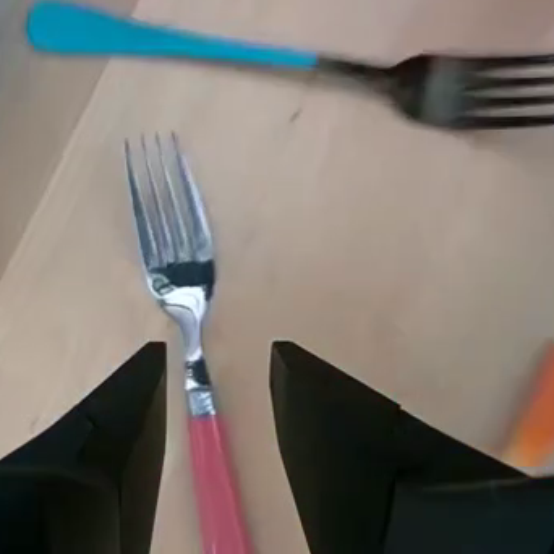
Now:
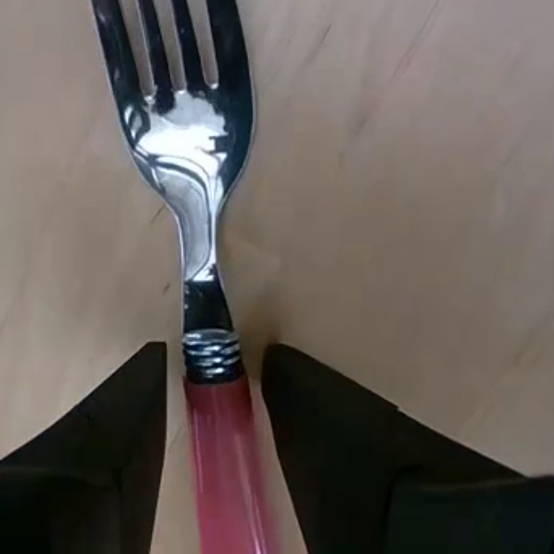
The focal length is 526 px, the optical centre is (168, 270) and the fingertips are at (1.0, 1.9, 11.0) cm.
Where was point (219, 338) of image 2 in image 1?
[208, 390]
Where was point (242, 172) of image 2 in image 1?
[212, 296]
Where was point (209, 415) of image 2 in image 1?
[203, 438]
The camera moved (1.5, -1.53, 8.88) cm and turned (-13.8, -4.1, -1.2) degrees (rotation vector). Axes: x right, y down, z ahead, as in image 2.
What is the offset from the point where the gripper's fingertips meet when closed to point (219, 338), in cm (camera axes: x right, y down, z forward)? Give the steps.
Match in image 1: (208, 390)
Lens distortion: small
Corrected for the turn = (208, 390) rotated by (13.8, 4.1, 1.2) degrees = (244, 263)
Shift in y = 263 - 338 = -75 px
Pixels from centre = 263 - 270 = -7 px
Depth = (focal length · move down - pixels from centre · move ahead) / shift = (526 · (-1.53) - (-7) · 8.88) / (-75) = (-804.78 - (-62.16)) / (-75) = -742.62 / (-75) = 9.9 cm
Right of the camera = (x - centre x) · depth / focal length = (219 - 168) · 9.9 / 526 = 1.0 cm
Down from the camera = (y - centre y) · depth / focal length = (338 - 270) · 9.9 / 526 = 1.3 cm
Offset = (right, down, depth) - fingertips = (1.0, 1.3, 9.9) - (1.0, 1.9, 11.0) = (0.0, -0.6, -1.1) cm
Between the fingers? yes
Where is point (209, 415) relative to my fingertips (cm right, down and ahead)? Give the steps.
Match in image 1: (203, 438)
Lens distortion: small
Corrected for the turn = (203, 438) rotated by (13.8, 4.1, 1.2) degrees = (237, 308)
Shift in y = 308 - 415 = -107 px
Pixels from centre = 308 - 270 = 38 px
Depth = (focal length · move down - pixels from centre · move ahead) / shift = (526 · (-1.53) - 38 · 8.88) / (-107) = (-804.78 - 337.44) / (-107) = -1142.22 / (-107) = 10.7 cm
Right of the camera = (x - centre x) · depth / focal length = (209 - 168) · 10.7 / 526 = 0.8 cm
Down from the camera = (y - centre y) · depth / focal length = (415 - 270) · 10.7 / 526 = 2.9 cm
Offset = (right, down, depth) - fingertips = (0.8, 2.9, 10.7) - (1.0, 1.9, 11.0) = (-0.2, 1.0, -0.3) cm
Between the fingers? yes
